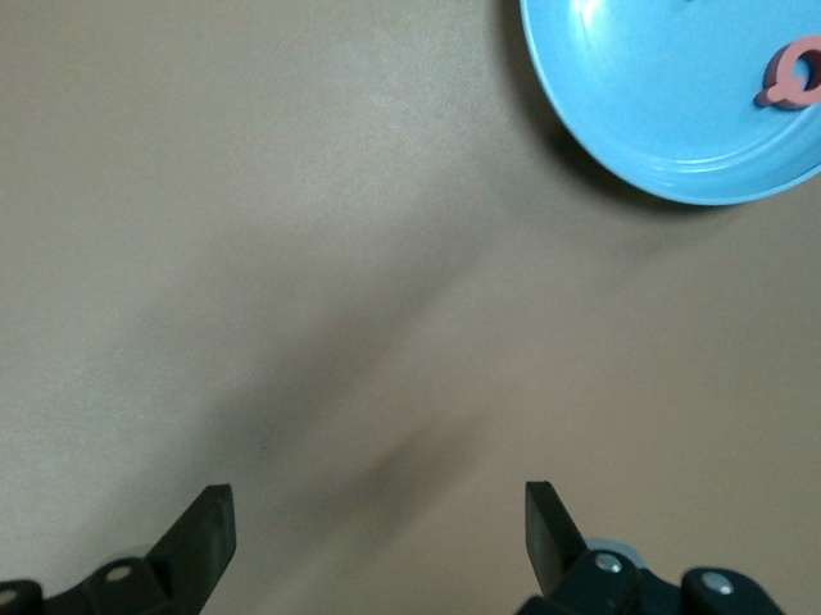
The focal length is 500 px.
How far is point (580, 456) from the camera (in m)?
0.281
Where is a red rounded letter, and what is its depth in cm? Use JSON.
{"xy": [790, 74], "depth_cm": 23.8}
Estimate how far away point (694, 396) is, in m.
0.281
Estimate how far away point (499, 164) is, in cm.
24.4
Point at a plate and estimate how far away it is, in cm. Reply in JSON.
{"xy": [640, 103], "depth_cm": 24.0}
